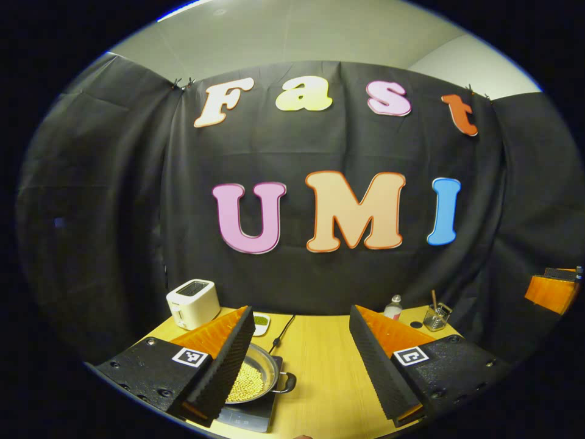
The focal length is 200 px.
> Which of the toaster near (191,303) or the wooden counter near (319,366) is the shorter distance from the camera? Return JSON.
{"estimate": "wooden counter"}
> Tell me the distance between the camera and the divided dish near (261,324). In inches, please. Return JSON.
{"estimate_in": 24.9}
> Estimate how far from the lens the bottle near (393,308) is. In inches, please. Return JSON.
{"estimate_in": 19.4}
